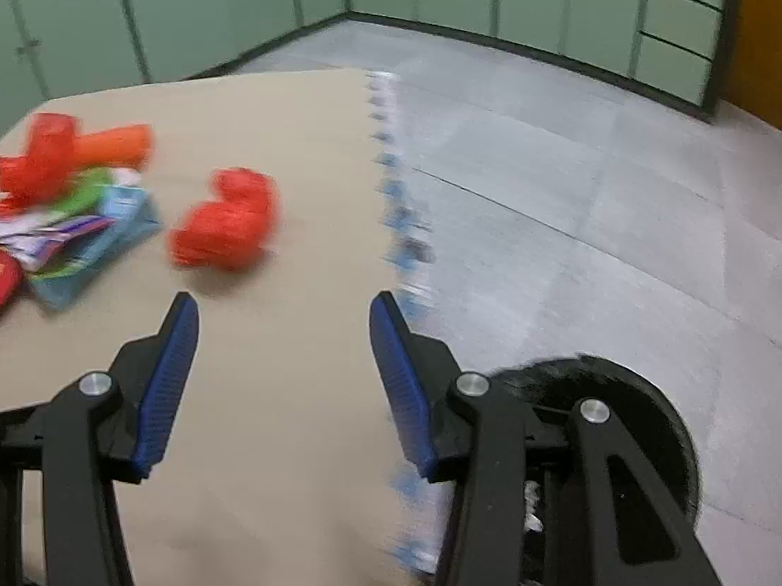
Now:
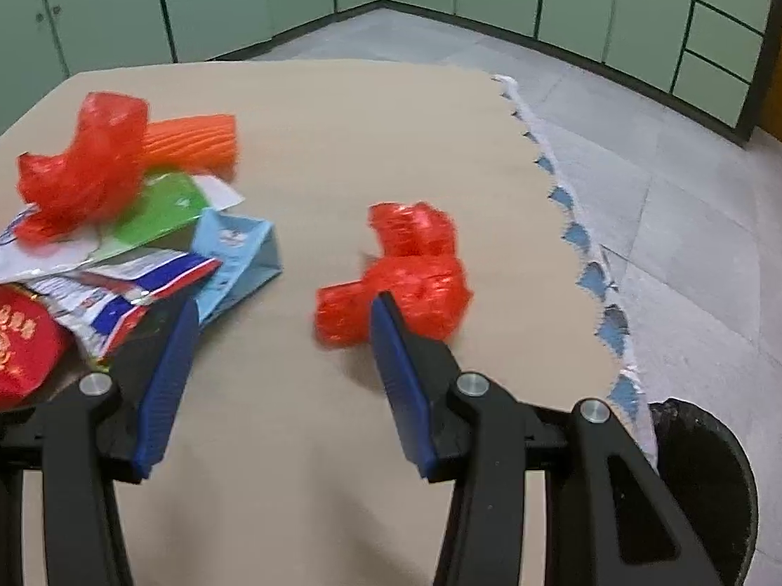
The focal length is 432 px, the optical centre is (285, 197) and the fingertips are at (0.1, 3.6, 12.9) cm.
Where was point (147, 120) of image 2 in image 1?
[79, 131]
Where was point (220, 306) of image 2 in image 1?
[114, 246]
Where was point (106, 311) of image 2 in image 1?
[40, 247]
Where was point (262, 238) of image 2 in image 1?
[143, 202]
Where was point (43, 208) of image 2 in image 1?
[10, 193]
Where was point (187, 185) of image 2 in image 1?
[108, 175]
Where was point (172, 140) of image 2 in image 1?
[99, 144]
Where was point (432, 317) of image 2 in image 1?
[223, 236]
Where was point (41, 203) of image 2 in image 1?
[9, 189]
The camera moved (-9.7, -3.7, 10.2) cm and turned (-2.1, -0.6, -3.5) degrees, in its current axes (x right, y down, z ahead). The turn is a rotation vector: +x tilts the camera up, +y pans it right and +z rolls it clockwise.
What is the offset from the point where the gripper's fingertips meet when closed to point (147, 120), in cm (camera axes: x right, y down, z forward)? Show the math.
Match in image 1: (79, 131)
Lens distortion: too large to triangulate
Depth by eye ≈ 26.0 cm
Right of the camera ≈ -8.8 cm
Down from the camera ≈ -4.9 cm
Offset = (right, down, depth) - fingertips = (-8.8, -4.9, 26.0) - (0.1, 3.6, 12.9) = (-8.9, -8.5, 13.1) cm
Between the fingers? no
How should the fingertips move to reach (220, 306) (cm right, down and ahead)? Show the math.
Match in image 1: (114, 246)
Lens distortion: too large to triangulate
Depth by eye ≈ 21.3 cm
Right of the camera ≈ -3.3 cm
Down from the camera ≈ 5.5 cm
Offset = (right, down, depth) - fingertips = (-3.3, 5.5, 21.3) - (0.1, 3.6, 12.9) = (-3.4, 1.9, 8.4) cm
Between the fingers? no
